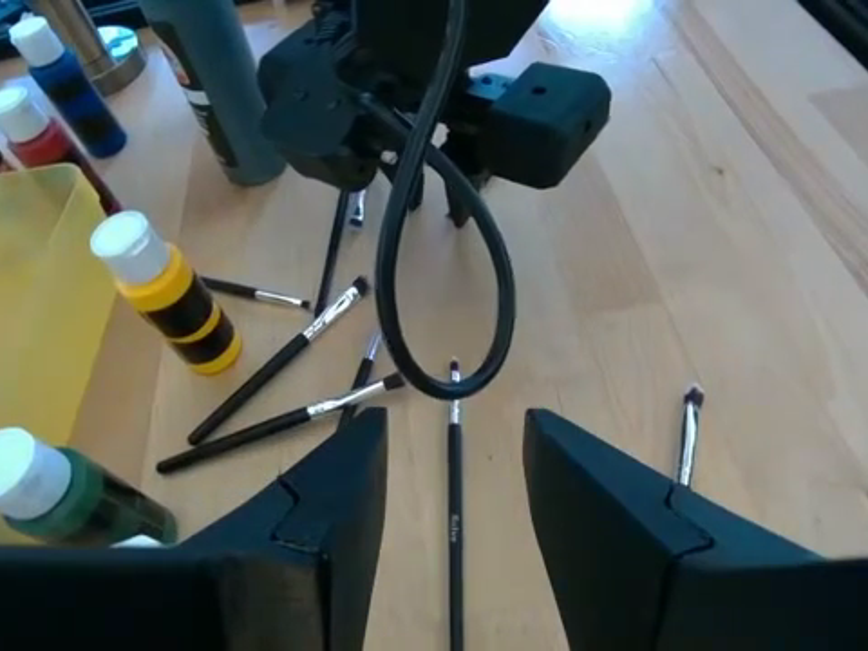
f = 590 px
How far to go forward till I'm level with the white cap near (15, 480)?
Still 6.9 cm.
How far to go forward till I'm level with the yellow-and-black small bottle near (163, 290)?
Still 16.5 cm.
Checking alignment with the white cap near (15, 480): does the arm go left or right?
I'd say left.
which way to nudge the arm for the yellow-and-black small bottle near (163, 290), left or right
I'd say left.
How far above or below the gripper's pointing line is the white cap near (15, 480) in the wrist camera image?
Target offset 5.8 cm down.
